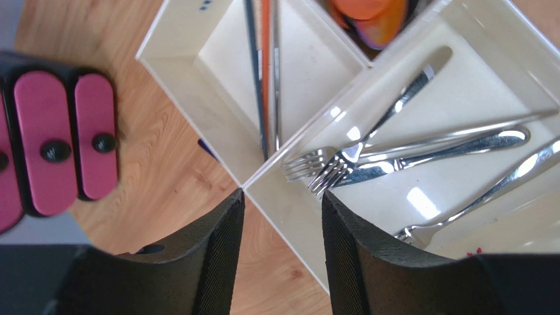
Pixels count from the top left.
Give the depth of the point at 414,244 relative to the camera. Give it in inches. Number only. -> 10.8
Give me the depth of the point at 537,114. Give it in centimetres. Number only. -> 21.4
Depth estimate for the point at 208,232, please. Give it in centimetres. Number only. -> 8.7
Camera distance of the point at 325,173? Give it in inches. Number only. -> 11.6
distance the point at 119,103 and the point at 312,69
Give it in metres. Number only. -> 0.301
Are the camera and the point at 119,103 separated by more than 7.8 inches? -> yes
